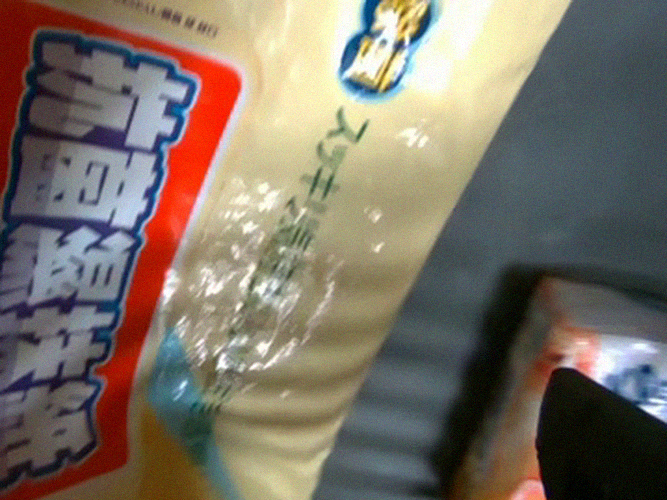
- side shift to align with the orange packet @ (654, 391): 8.8 centimeters right
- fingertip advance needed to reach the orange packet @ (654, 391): 2.5 centimeters
